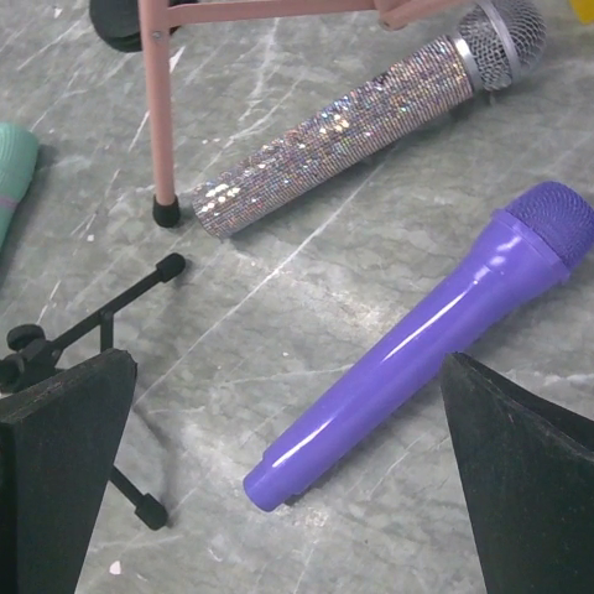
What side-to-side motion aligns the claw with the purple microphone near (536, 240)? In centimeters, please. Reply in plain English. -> The left/right gap between the gripper fingers and the purple microphone near (536, 240) measures 11.5 centimeters to the right.
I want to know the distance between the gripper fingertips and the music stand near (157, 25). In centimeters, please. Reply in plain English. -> The separation between the fingertips and the music stand near (157, 25) measures 19.9 centimeters.
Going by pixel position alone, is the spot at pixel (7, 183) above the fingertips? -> Yes.
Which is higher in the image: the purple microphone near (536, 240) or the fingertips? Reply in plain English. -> The purple microphone near (536, 240) is higher in the image.
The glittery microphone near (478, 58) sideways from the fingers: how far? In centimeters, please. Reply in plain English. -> With respect to the gripper tips, the lateral displacement of the glittery microphone near (478, 58) is 10.0 centimeters to the right.
